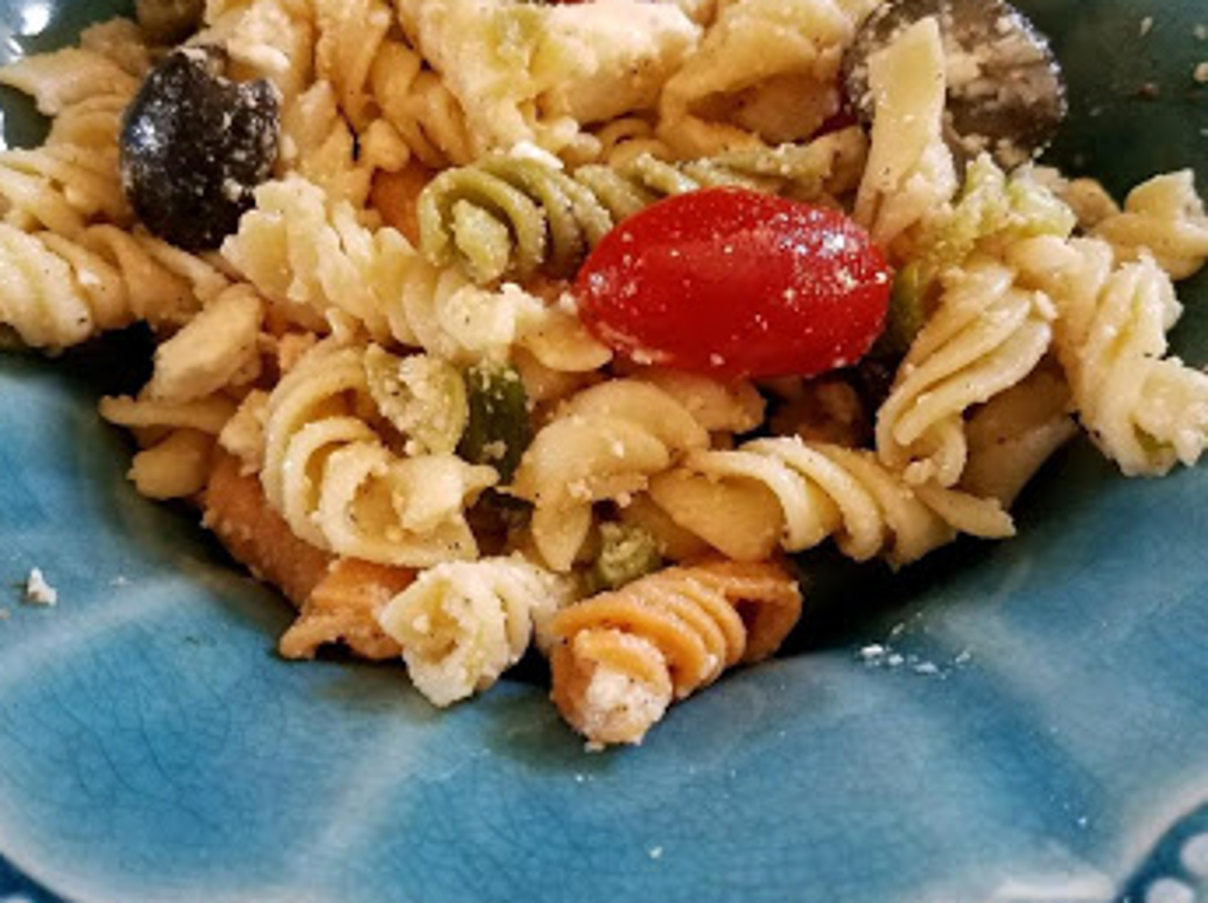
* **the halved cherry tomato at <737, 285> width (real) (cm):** 1.7
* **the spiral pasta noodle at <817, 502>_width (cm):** 0.9
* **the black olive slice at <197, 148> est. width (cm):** 1.5
